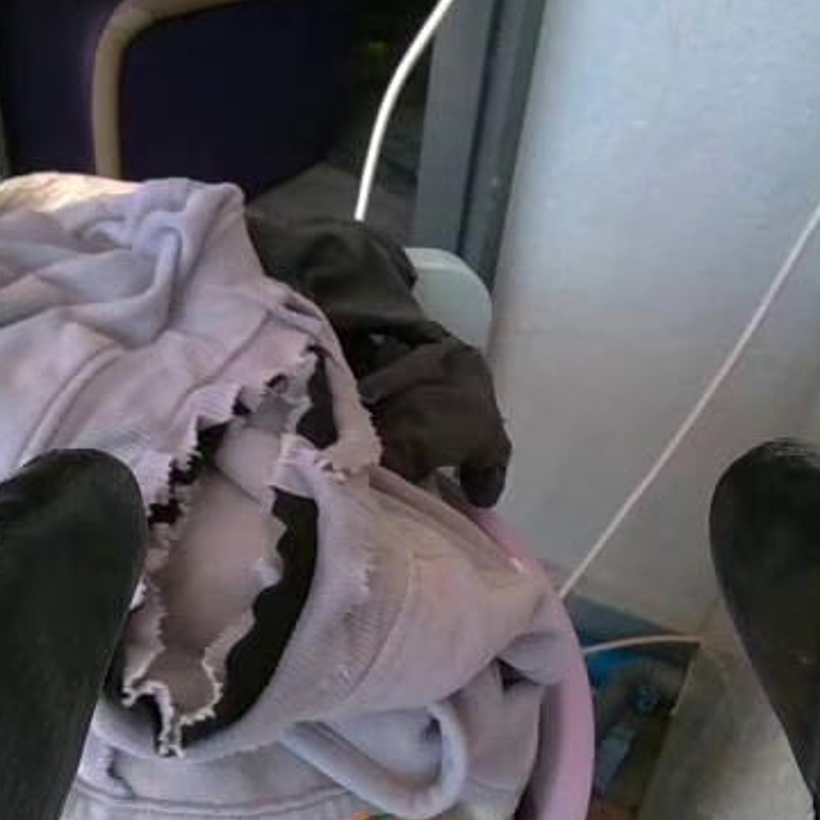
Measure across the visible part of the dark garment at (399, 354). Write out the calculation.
True span ≈ 14.4 cm
Endpoints: (318, 221), (491, 505)
Span in the image = sqrt((491 - 318)^2 + (505 - 221)^2) = 333 px
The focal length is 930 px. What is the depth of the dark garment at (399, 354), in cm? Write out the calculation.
Depth = focal length * true span / span in the image = 930 * 14.4 / 333 = 40.2 cm
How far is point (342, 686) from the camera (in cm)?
23.7
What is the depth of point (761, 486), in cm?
9.2
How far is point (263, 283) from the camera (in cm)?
33.6
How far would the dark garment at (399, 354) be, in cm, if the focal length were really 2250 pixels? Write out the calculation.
Depth = focal length * true span / span in the image = 2250 * 14.4 / 333 = 97.3 cm
